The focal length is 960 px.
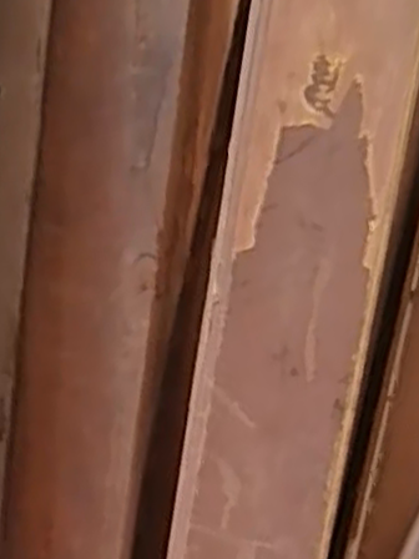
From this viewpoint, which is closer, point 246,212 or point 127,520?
point 246,212

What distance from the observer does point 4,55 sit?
0.78m

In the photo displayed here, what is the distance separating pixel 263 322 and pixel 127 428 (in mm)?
153

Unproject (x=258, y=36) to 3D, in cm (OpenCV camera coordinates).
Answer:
(3.9, -19.1, 75.9)

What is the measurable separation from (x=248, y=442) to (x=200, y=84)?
0.977 feet

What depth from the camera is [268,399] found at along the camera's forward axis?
0.78 m

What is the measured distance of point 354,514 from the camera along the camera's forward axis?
0.89 meters

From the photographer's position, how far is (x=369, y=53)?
0.74m

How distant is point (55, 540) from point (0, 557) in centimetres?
6.2

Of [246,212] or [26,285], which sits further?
[26,285]

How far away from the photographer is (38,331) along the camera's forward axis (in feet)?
2.74

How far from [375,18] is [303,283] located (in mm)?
213

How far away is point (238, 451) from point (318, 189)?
0.22 meters

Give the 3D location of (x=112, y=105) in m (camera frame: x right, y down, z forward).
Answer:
(-0.077, -0.139, 0.779)

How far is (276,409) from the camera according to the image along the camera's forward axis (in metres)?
0.78

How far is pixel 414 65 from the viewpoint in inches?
29.36

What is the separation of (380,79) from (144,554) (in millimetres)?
445

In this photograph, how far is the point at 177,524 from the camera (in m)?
0.80

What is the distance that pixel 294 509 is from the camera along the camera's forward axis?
2.607 ft

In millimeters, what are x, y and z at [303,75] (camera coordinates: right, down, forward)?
(72, -154, 728)
